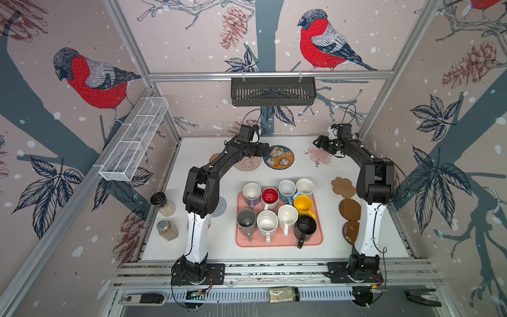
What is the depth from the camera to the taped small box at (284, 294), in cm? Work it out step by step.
Edges: (268, 294), (300, 294)
Real size: about 11.0 cm
Size in pixels = 300 - 268 = 32 px
Focal length: about 190 px
Depth = focal length * real size / size in pixels = 190 * 11.0 / 32 = 65.3 cm
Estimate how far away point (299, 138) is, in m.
1.229
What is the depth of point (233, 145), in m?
0.733
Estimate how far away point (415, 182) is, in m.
0.825
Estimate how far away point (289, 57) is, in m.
0.911
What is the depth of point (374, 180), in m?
0.610
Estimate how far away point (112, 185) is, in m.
0.741
